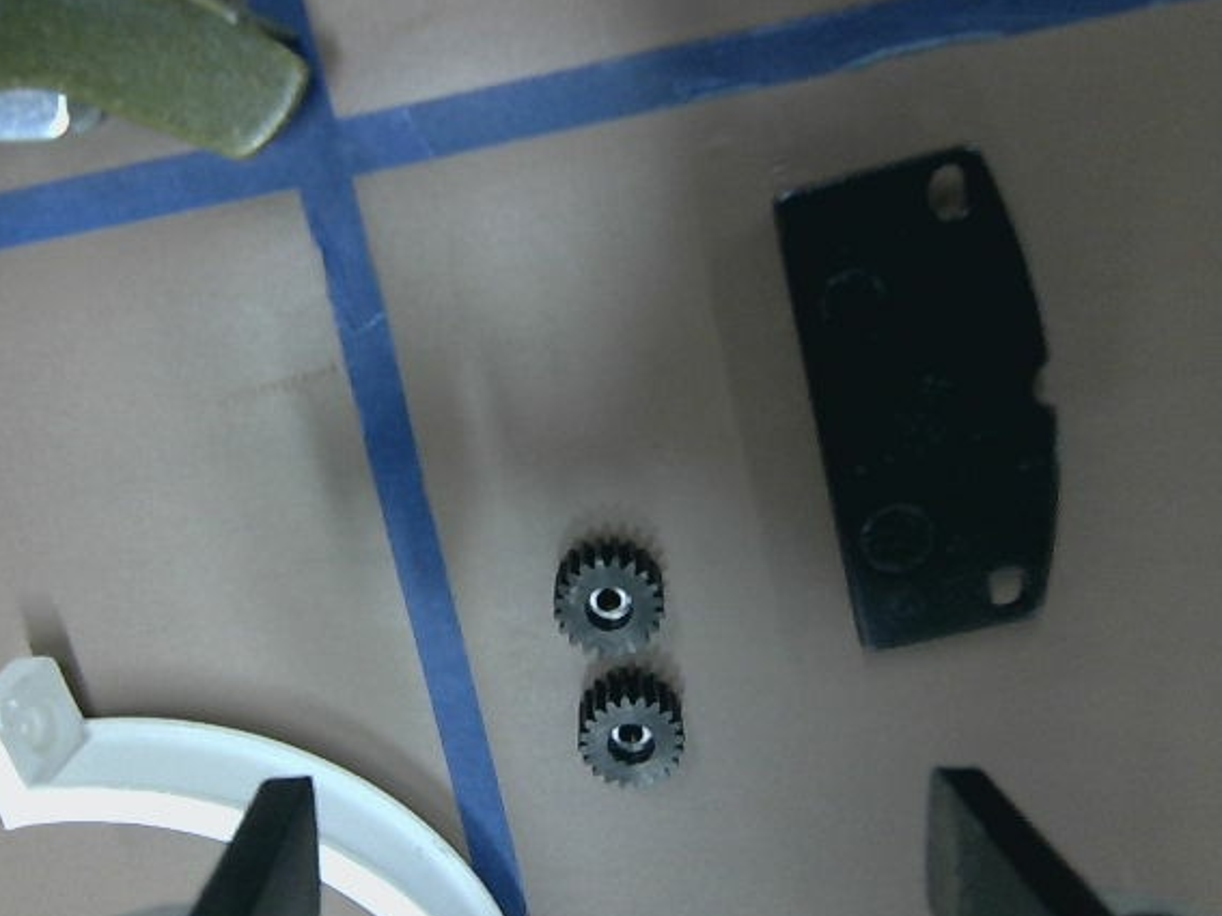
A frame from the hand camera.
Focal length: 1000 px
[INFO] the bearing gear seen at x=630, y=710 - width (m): 0.02
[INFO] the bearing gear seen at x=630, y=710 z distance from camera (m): 0.21
